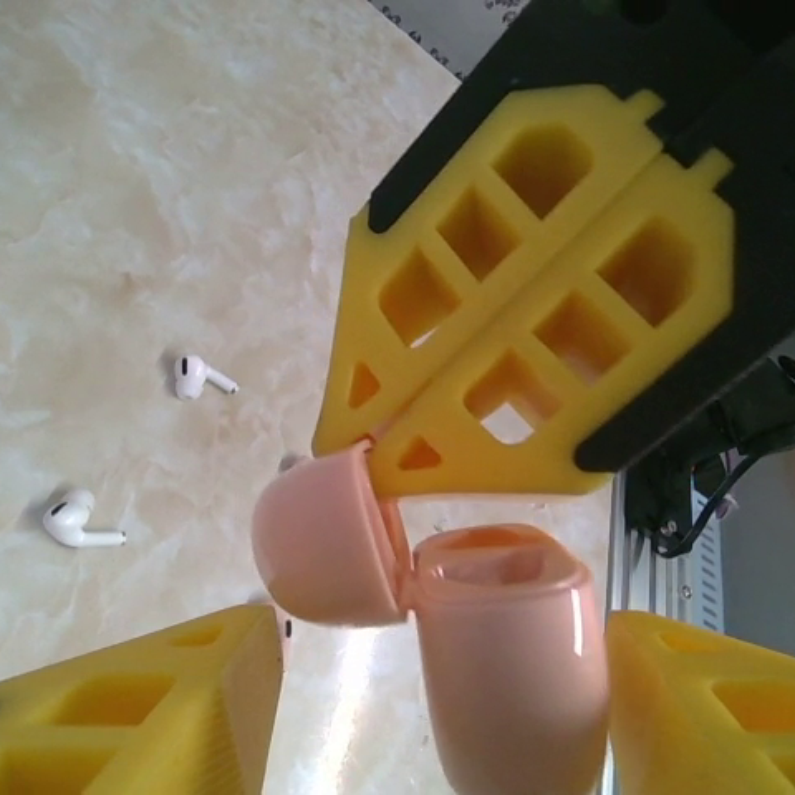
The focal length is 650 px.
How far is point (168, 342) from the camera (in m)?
0.332
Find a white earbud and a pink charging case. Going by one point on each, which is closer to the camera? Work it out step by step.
White earbud: at (68, 517), depth ≈ 26.3 cm
Pink charging case: at (502, 600), depth ≈ 7.8 cm
Depths: 7.8 < 26.3
Closer to the camera: pink charging case
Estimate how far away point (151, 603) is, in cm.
28.1
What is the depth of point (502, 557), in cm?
9.3
